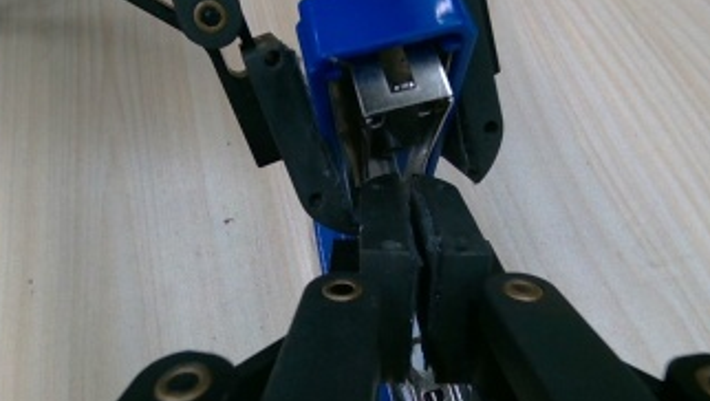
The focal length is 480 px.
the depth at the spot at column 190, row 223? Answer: 20.2cm
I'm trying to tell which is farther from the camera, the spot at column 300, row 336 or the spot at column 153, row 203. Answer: the spot at column 153, row 203
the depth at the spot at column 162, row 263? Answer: 19.6cm
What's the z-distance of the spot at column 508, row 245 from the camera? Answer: 19.0cm
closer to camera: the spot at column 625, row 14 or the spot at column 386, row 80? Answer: the spot at column 386, row 80
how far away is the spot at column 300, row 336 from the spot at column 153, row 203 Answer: 16.7cm
